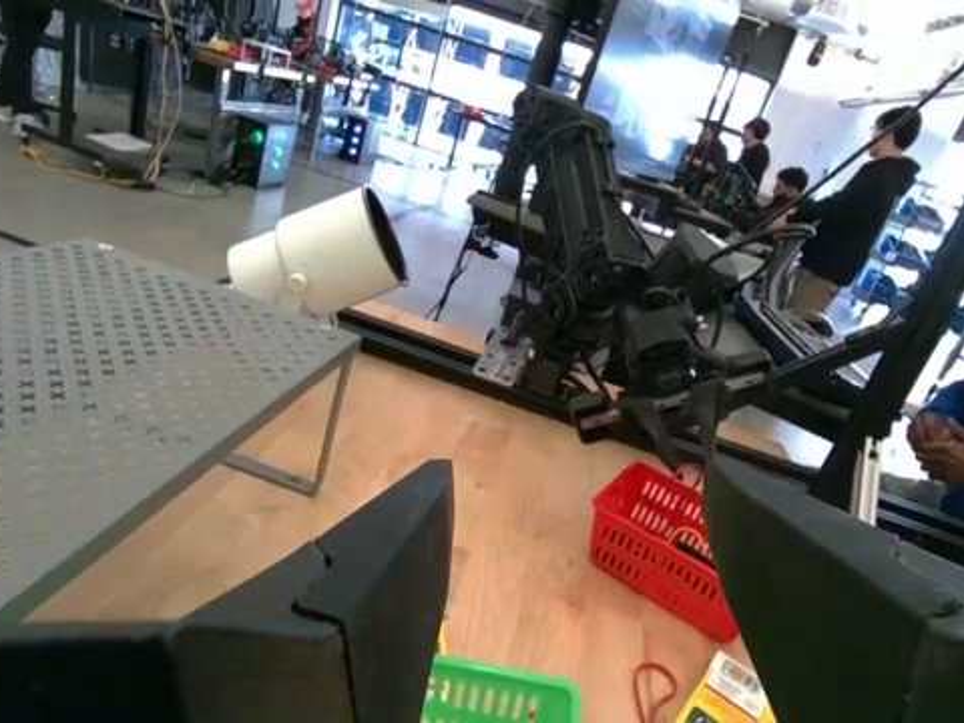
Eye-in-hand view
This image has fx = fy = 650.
- if the hand moves 20 cm straight ahead, does it still fall short of the green basket at x=478, y=693
- No
- Work out how far left or right the red basket at x=687, y=585 is from the claw. Use centimetres.
- Probably 11.5 cm to the right.
- Along the gripper's pointing direction, would the red basket at x=687, y=585 lie beyond a 50 cm advance?
- No
- Which way and how far, horizontally and vertically, to line the fingers up with the green basket at x=478, y=693, in centimetres?
- Needs 3.0 cm to the left and 19.1 cm down to point at the green basket at x=478, y=693.
- In the hand cam, gripper up or down to aim squarely at the red basket at x=687, y=585?
- Head down to aim at the red basket at x=687, y=585.
